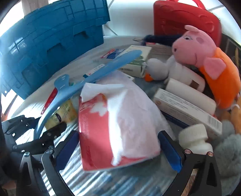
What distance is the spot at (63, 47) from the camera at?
~27.4 centimetres

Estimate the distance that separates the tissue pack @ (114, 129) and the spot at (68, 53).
~38.8 centimetres

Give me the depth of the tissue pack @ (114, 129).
~8.6 centimetres

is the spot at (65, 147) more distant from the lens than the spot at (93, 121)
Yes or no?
no

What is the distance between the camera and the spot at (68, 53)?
~32.6 centimetres

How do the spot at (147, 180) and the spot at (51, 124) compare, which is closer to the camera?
the spot at (147, 180)

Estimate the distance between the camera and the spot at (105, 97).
~11.7 centimetres

